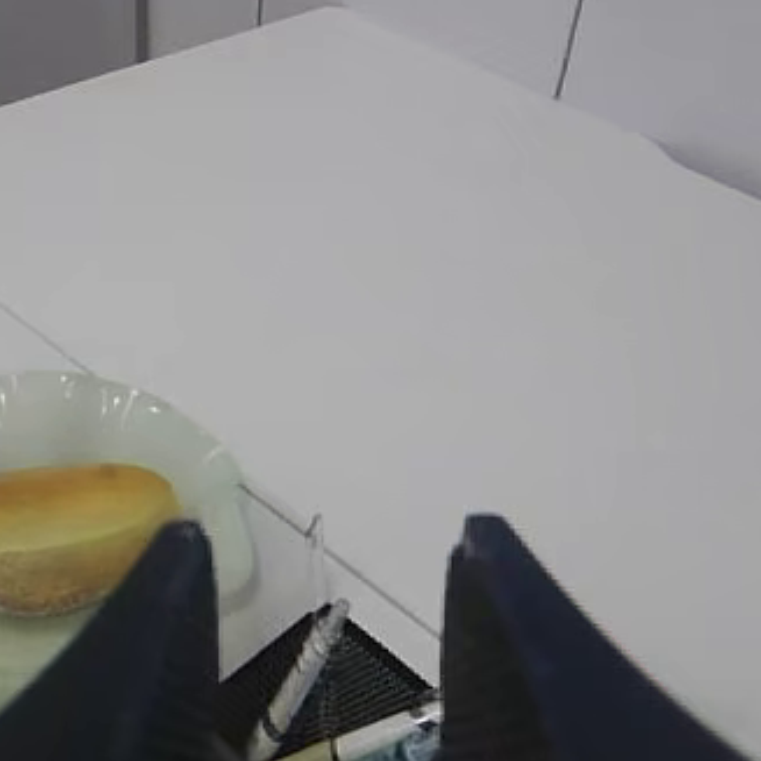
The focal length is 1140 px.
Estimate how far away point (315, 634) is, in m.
0.407
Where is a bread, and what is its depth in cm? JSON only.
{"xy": [31, 541], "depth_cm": 52.4}
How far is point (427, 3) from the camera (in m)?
1.179
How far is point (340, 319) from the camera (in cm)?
79.0
